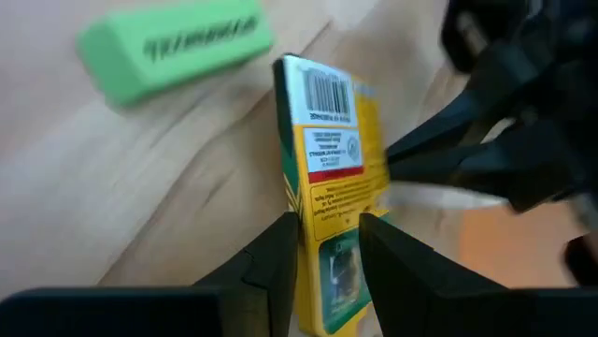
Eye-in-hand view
What's the approach-axis offset to the yellow-and-green cardboard crayon box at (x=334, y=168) from the fingertips? Reply in plain English.

The remaining forward travel before the fingers are even with the yellow-and-green cardboard crayon box is 11 millimeters.

Is 30 millimeters more than the distance from the fingertips to the green eraser? True or false?

False

how much do i slide the jaws over and up or down so they're lined up on the yellow-and-green cardboard crayon box
Reply in plain English.

Lining the jaws up with the yellow-and-green cardboard crayon box requires a translation of 2 millimeters to the right and 17 millimeters up.

